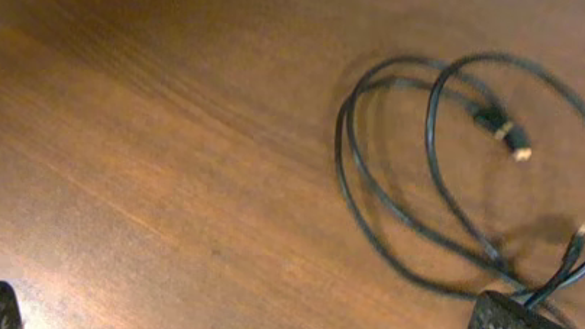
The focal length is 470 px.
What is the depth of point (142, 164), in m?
0.408
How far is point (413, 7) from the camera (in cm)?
42.6
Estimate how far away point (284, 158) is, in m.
0.391
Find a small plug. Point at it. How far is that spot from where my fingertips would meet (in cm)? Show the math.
Where the fingertips would meet: pixel (249, 312), depth ≈ 9.5 cm
Small plug: pixel (490, 116), depth ≈ 37.5 cm
Ahead = object depth - fingertip depth = 37.5 - 9.5 = 28.0 cm
Right of the fingertips ≈ 19.0 cm
Down from the fingertips ≈ -5.7 cm
Straight-line distance = √(ahead² + right² + down²) = √(28.0² + 19.0² + (-5.7)²) = 34.3 cm
